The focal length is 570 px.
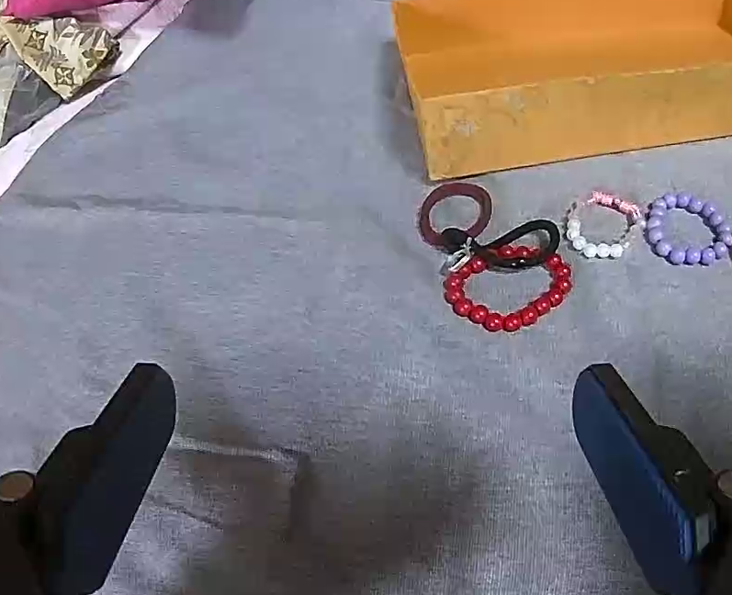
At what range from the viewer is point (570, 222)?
1.048 ft

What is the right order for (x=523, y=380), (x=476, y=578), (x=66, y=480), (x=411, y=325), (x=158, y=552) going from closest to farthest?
(x=66, y=480) < (x=476, y=578) < (x=158, y=552) < (x=523, y=380) < (x=411, y=325)

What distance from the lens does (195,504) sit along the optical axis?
246 mm

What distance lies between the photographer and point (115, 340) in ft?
1.059

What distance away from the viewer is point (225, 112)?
0.483 meters

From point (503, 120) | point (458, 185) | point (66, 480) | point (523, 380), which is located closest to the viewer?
point (66, 480)

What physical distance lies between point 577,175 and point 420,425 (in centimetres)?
20.1

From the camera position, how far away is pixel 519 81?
43.7 cm

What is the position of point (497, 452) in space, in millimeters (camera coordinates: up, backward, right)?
(-71, -244, 59)

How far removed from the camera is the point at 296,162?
0.413 meters

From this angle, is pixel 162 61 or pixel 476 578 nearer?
pixel 476 578

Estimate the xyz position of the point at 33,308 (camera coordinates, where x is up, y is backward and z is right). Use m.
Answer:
(-0.015, -0.353, -0.236)

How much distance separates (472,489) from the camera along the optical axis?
235 mm

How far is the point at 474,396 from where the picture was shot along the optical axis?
26.5 centimetres

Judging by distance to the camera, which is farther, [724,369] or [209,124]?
[209,124]

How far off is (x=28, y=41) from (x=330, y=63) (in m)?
0.463

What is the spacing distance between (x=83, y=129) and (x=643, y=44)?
1.858 feet

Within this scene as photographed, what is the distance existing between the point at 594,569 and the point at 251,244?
27.3 cm

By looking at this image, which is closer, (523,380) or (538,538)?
(538,538)

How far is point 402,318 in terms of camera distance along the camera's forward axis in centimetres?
30.1

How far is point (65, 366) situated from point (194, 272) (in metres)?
0.104

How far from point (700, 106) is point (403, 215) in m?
0.223

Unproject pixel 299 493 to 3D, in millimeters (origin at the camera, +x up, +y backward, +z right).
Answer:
(-90, -246, -30)
